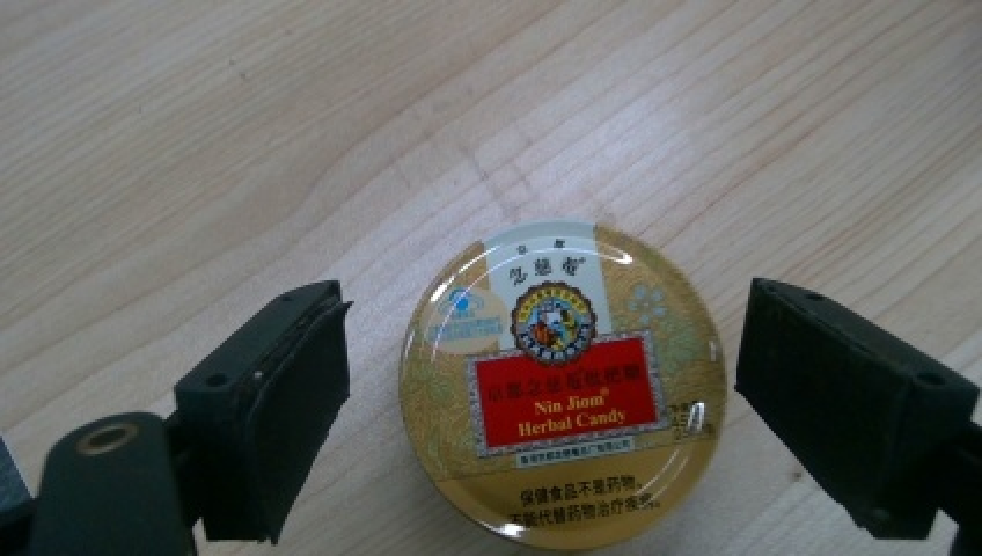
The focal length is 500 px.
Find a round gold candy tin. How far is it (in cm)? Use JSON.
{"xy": [563, 376], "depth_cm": 10.6}
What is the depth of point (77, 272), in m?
0.141
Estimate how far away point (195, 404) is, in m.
0.061
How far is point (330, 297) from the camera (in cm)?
8.9
